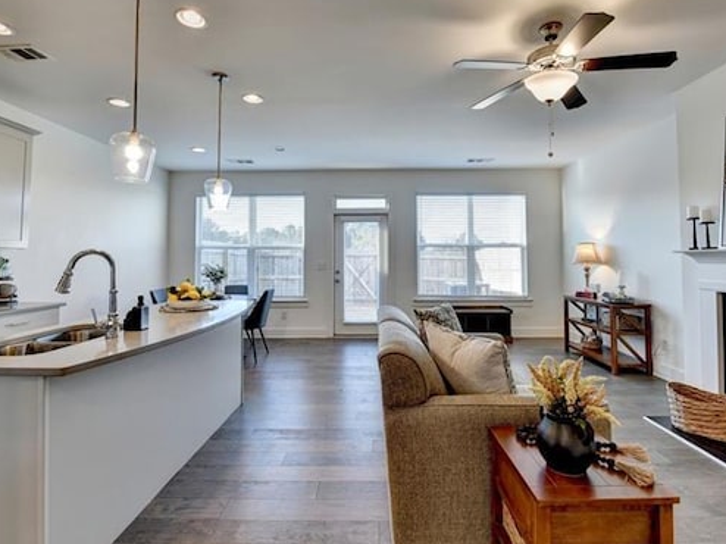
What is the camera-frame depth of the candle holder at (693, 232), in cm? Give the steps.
Edges: (692, 216), (692, 249)
Actual span parallel to the image plane ≈ 26.0 cm
Apparent span = 249 - 216 = 33 px
Focal length ≈ 420 px
Distance from the camera = focal length * actual span / apparent span = 420 * 26.0 / 33 = 330.9 cm
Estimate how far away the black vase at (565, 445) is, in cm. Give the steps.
Edges: (565, 417), (565, 475)
Actual span parallel to the image plane ≈ 18.8 cm
Apparent span = 475 - 417 = 58 px
Distance from the camera = focal length * actual span / apparent span = 420 * 18.8 / 58 = 136.1 cm
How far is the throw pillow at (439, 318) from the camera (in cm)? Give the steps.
Edges: (418, 330), (458, 319)
Actual span parallel to the image plane ≈ 28.7 cm
Apparent span = sqrt((458 - 418)^2 + (330 - 319)^2) = 41 px
Distance from the camera = focal length * actual span / apparent span = 420 * 28.7 / 41 = 294.0 cm
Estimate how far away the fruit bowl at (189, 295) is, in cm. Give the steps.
Edges: (162, 306), (217, 306)
Actual span parallel to the image plane ≈ 41.1 cm
Apparent span = 217 - 162 = 55 px
Distance from the camera = focal length * actual span / apparent span = 420 * 41.1 / 55 = 313.9 cm
